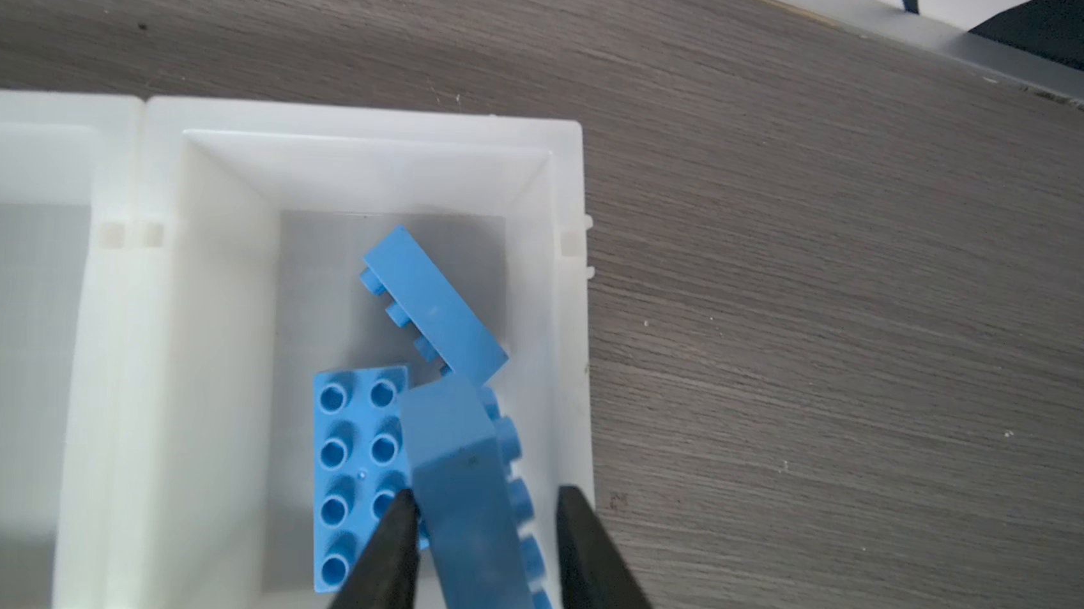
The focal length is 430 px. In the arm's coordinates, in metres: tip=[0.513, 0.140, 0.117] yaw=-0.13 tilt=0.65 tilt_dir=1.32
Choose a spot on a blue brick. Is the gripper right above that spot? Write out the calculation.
Blue brick: pixel (474, 507)
Spot straight below the gripper: (487, 508)
Offset right in the image ≈ -0.003 m
Offset up in the image ≈ 0.004 m
Image right, in the arm's axes = (cos(yaw), sin(yaw)) = (cos(-0.13), sin(-0.13)) = (0.992, -0.130)
Image up, in the arm's axes = (-sin(yaw), cos(yaw)) = (0.130, 0.992)
Move = offset right × image right + offset up × image up = -0.003 × (0.992, -0.130) + 0.004 × (0.130, 0.992) = (-0.002, 0.004) m
Goal = tip + move = (0.513, 0.140) + (-0.002, 0.004) = (0.511, 0.144) m
Distance to move = √((-0.002)² + 0.004²) = 0.004 m
Lined up (within 0.02 m)? 0.004 < 0.02, so yes
